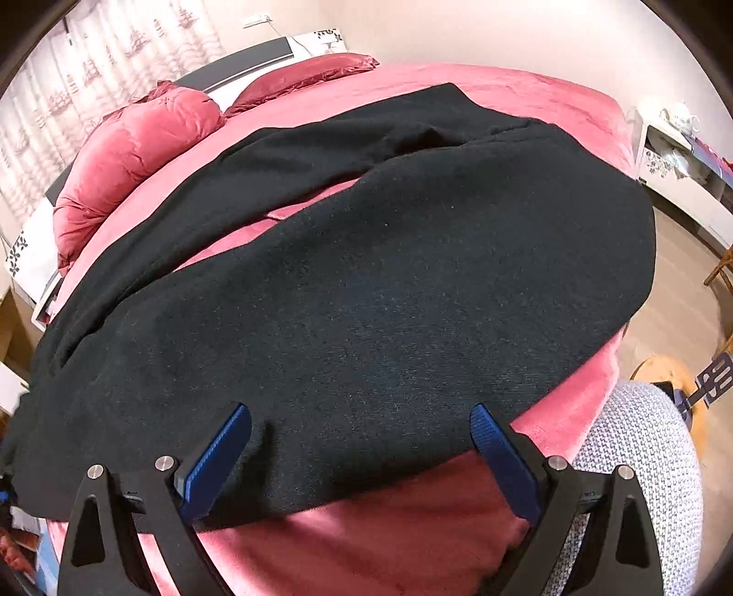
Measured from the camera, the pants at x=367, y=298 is 15.6 centimeters away.
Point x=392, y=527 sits 9.9 centimeters from the camera.
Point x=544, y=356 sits 11.5 centimeters from the camera.
